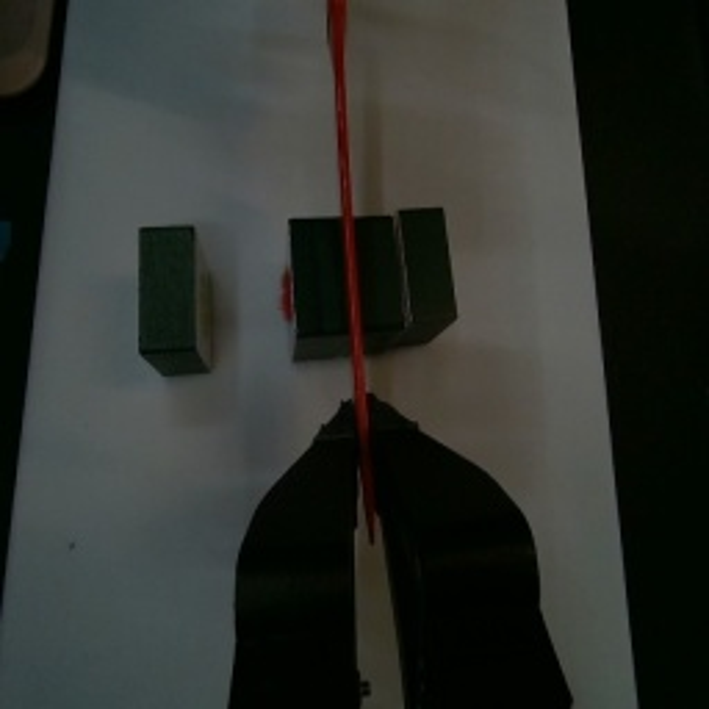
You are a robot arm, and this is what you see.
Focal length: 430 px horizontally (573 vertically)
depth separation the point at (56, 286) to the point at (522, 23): 5 cm
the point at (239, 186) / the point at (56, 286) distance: 8 cm
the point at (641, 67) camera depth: 23 cm
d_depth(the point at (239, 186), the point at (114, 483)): 3 cm
